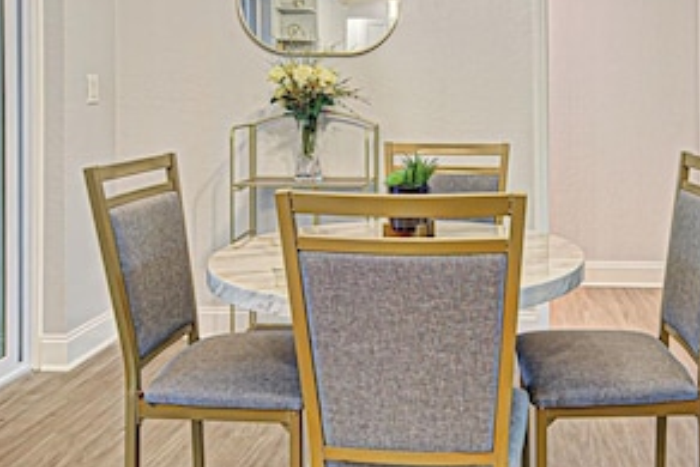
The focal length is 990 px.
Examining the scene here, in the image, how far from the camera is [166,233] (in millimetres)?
2452

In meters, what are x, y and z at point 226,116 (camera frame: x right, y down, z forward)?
(-0.56, -0.54, 4.53)

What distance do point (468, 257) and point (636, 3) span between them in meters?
4.35

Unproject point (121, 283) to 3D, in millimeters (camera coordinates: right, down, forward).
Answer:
(-485, 105, 2163)

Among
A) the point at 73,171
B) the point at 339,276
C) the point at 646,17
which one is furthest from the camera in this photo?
the point at 646,17

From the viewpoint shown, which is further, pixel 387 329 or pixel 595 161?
pixel 595 161

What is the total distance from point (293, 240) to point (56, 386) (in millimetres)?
2460

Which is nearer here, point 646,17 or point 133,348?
point 133,348

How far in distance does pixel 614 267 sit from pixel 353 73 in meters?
2.16

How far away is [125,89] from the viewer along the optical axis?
4566 millimetres

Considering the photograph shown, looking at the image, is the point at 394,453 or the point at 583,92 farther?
the point at 583,92

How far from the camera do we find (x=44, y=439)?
10.7 feet

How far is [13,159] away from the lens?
3978 mm

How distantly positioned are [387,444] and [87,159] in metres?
2.85

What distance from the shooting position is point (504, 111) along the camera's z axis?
435 centimetres

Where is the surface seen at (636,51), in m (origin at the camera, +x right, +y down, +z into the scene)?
(1.64, -1.04, 5.53)

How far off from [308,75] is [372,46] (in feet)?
1.29

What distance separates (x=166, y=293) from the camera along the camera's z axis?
2.43 m

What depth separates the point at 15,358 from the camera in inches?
159

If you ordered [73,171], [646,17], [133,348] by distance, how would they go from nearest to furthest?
[133,348]
[73,171]
[646,17]

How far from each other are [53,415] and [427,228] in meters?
1.81

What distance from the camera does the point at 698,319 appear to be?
2.25m

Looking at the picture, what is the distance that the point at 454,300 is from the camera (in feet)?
5.41
